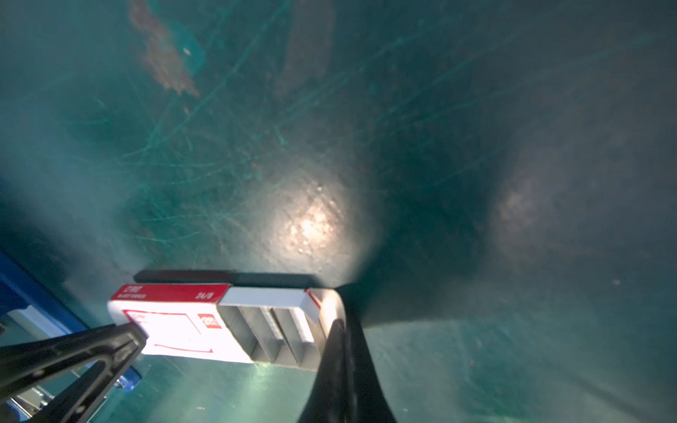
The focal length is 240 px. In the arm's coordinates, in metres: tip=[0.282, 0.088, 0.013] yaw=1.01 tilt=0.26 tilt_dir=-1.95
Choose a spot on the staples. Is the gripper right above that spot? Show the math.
Staples: pixel (272, 330)
Spot straight below the gripper: (340, 319)
Offset right in the image ~ -0.029 m
Offset up in the image ~ -0.009 m
Image right, in the arm's axes = (cos(yaw), sin(yaw)) = (cos(1.01), sin(1.01)) = (0.532, 0.847)
Image up, in the arm's axes = (-sin(yaw), cos(yaw)) = (-0.847, 0.532)
Move = offset right * image right + offset up * image up = -0.029 * (0.532, 0.847) + (-0.009) * (-0.847, 0.532) = (-0.008, -0.029) m
Target = tip + move = (0.282, 0.088) + (-0.008, -0.029) = (0.274, 0.059) m
Distance to move = sqrt((-0.008)**2 + (-0.029)**2) = 0.030 m
Lined up (within 0.02 m)? 0.030 >= 0.02, so no
